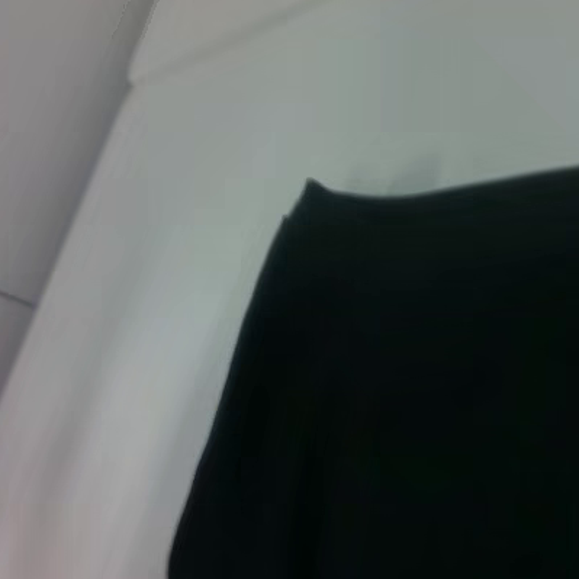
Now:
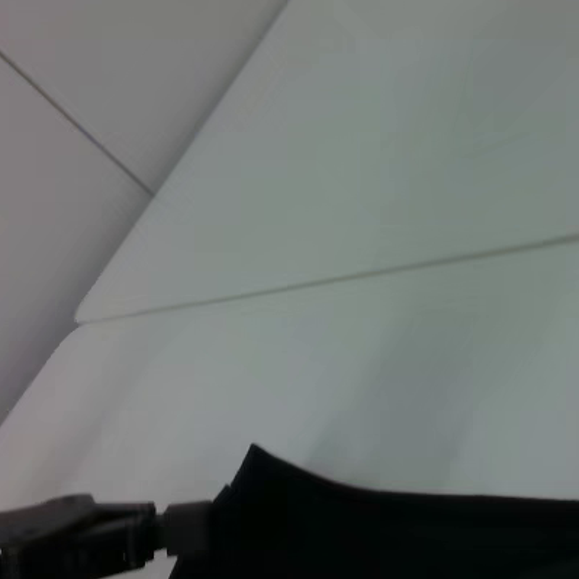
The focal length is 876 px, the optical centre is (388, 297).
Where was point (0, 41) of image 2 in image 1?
out of view
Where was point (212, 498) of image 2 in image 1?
[289, 210]
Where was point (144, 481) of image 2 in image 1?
[224, 210]
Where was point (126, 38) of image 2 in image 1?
out of view
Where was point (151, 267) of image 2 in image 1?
[187, 9]
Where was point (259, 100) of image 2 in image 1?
out of view
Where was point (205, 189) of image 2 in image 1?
out of view
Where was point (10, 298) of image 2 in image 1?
[60, 70]
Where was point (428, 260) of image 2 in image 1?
out of view
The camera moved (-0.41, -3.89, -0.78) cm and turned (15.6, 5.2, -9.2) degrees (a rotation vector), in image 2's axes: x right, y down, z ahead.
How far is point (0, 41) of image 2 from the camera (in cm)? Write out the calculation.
In image 1: out of view, so can't triangulate
Depth by eye ≈ 84.1 cm
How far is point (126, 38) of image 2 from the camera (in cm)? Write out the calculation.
In image 1: out of view, so can't triangulate
Depth by eye ≈ 92.9 cm
